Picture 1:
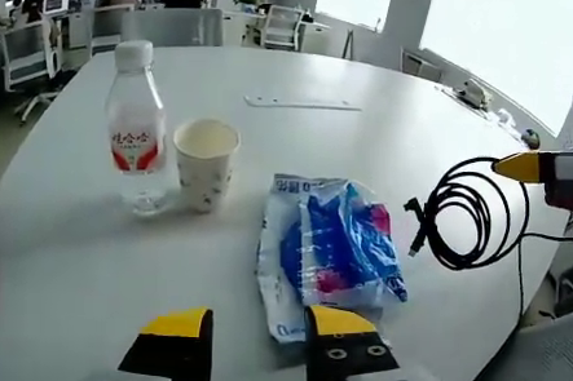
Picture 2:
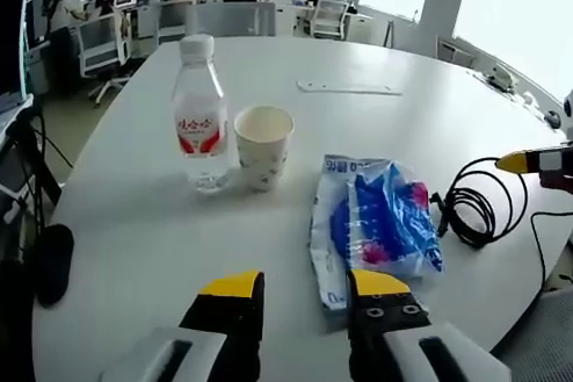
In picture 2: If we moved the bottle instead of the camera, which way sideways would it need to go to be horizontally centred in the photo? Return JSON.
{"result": "right"}
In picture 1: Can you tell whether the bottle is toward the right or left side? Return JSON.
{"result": "left"}
